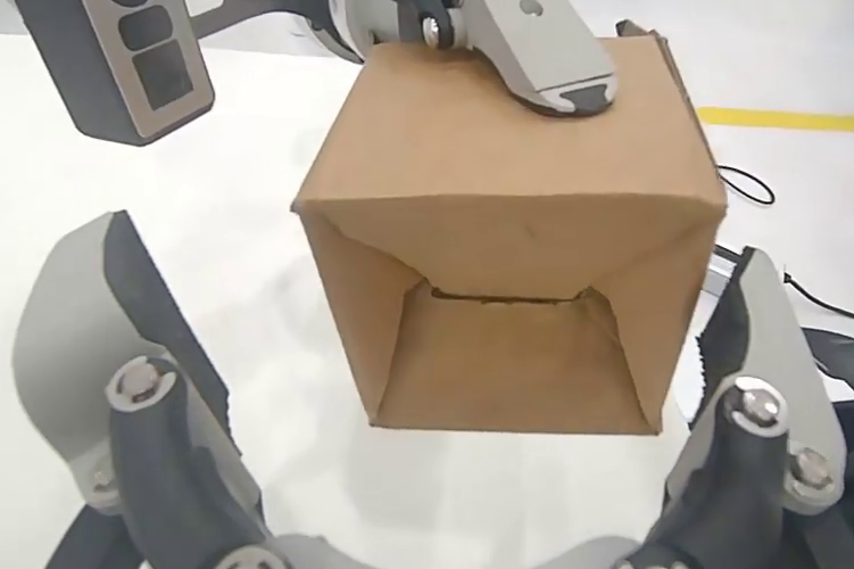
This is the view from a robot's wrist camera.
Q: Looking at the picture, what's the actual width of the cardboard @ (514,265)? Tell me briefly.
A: Roughly 7.9 centimeters.
